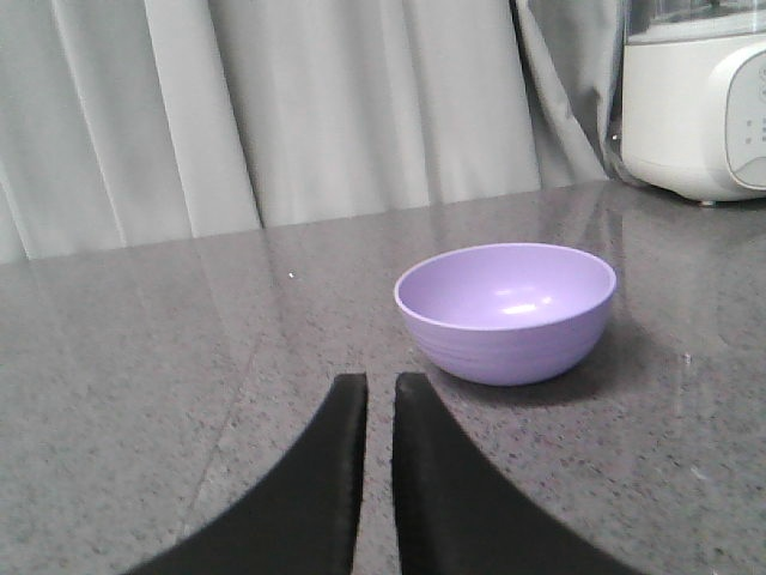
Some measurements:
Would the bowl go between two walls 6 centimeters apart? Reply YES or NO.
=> NO
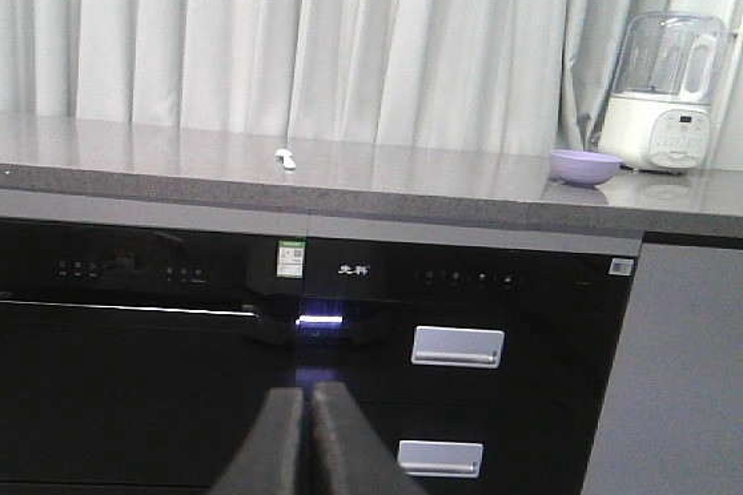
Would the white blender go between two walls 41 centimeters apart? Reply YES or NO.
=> YES
